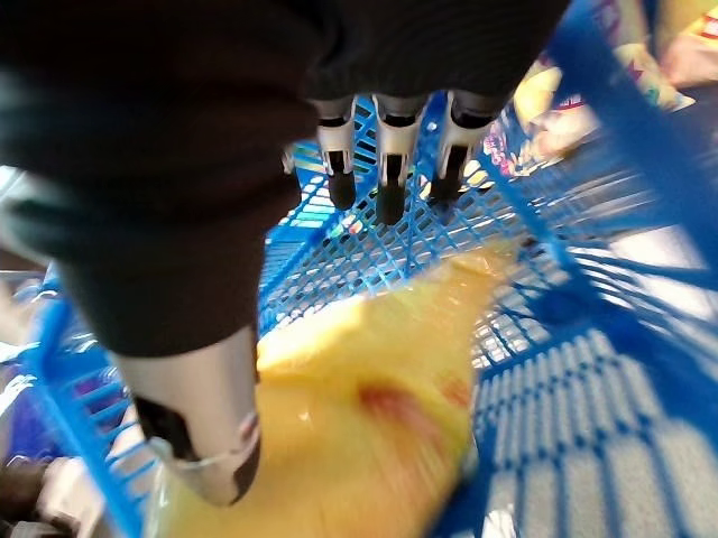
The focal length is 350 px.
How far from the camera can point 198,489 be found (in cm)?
8.7

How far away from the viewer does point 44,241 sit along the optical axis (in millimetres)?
49

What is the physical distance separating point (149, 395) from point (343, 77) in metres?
0.072

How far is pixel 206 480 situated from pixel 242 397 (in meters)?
0.024

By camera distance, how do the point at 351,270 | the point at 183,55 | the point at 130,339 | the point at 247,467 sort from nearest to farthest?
the point at 183,55, the point at 130,339, the point at 247,467, the point at 351,270

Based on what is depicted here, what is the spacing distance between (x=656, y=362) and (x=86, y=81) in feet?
0.620

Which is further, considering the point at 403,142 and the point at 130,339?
the point at 403,142

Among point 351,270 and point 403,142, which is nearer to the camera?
point 403,142

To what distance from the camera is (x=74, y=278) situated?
5.4cm

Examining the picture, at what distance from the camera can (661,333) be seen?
0.143m

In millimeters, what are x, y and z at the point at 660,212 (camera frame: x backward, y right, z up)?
(-114, 103, 24)

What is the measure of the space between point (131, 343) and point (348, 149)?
13.0 cm

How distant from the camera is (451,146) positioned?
135 mm

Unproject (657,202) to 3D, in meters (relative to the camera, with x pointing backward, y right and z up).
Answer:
(-0.113, 0.101, 0.027)

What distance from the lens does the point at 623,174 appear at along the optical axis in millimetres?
120

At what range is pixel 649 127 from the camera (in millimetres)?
105

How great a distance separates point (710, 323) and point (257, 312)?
145mm

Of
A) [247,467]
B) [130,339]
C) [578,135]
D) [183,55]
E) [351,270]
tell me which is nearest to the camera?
[183,55]

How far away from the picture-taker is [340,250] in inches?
14.52

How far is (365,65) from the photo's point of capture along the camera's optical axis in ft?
0.212

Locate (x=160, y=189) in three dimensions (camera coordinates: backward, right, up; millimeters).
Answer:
(-48, -24, 13)

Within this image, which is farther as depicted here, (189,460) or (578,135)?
(578,135)
